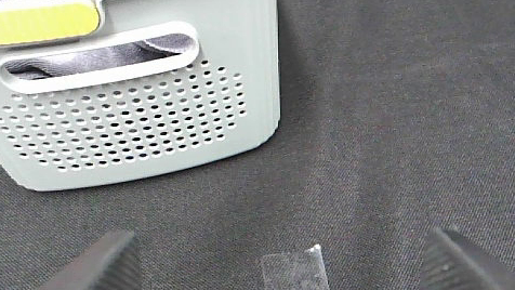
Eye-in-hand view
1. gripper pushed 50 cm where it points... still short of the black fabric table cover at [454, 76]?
No
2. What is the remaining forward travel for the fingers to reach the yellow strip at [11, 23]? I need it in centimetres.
Roughly 18.6 cm.
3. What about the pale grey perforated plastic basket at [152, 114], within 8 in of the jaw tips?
No
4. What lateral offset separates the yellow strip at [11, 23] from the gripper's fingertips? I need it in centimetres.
Roughly 13.9 cm to the left.
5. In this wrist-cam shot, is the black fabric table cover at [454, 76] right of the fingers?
Yes
